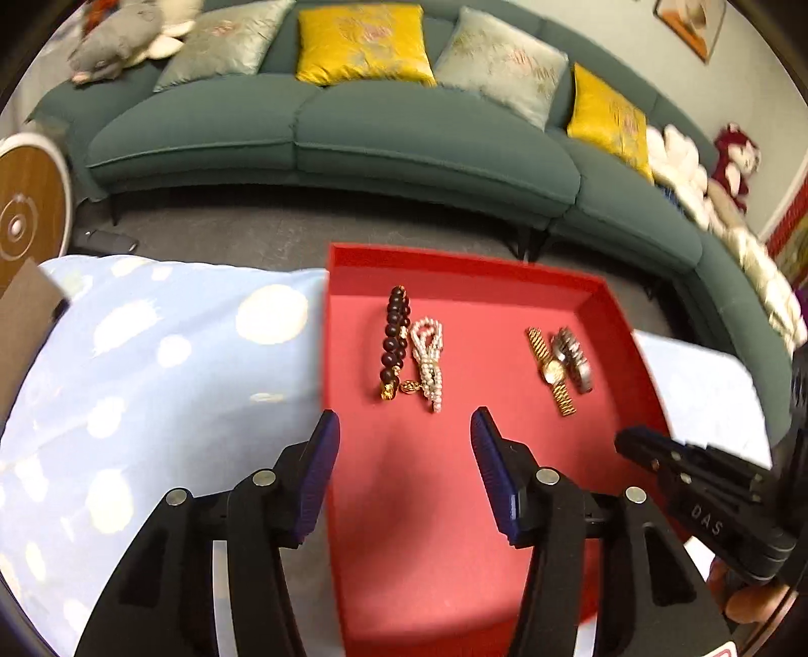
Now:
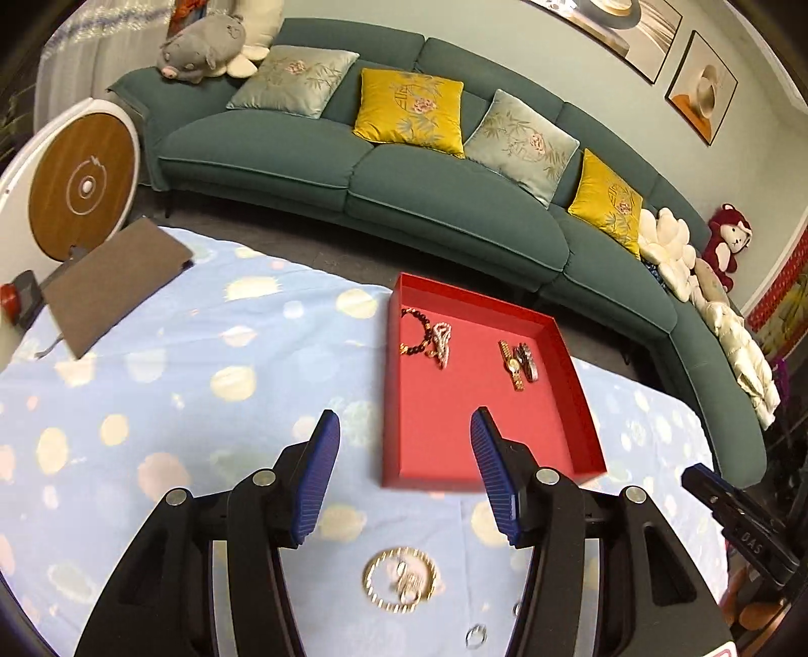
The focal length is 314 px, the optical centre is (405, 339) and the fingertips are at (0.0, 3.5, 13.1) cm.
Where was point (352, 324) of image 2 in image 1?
[264, 357]
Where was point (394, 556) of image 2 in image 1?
out of view
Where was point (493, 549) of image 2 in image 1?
out of view
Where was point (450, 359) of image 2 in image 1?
[445, 389]
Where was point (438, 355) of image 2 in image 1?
[423, 389]
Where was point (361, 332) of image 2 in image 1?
[280, 371]
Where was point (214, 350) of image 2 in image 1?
[82, 449]
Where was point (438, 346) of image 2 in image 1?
[422, 371]
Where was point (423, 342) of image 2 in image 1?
[395, 366]
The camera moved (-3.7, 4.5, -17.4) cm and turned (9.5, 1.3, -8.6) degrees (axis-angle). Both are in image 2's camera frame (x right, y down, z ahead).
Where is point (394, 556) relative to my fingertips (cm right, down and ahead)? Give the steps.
Same point in image 1: out of view, so can't triangulate
Depth by eye ≈ 21.1 cm
Right of the camera ≈ -0.9 cm
Down from the camera ≈ 17.6 cm
Offset = (right, down, depth) - fingertips = (-0.9, 17.6, 21.1) - (0.0, 3.5, 13.1) = (-0.9, 14.1, 8.0) cm
Would closing now pinch that exact spot? no
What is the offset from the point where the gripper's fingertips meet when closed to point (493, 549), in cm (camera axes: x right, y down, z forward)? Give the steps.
Same point in image 1: out of view, so can't triangulate
Depth by eye ≈ 23.5 cm
Right of the camera ≈ 8.1 cm
Down from the camera ≈ 19.4 cm
Offset = (right, down, depth) - fingertips = (8.1, 19.4, 23.5) - (0.0, 3.5, 13.1) = (8.1, 15.9, 10.4) cm
Would closing now pinch that exact spot? no
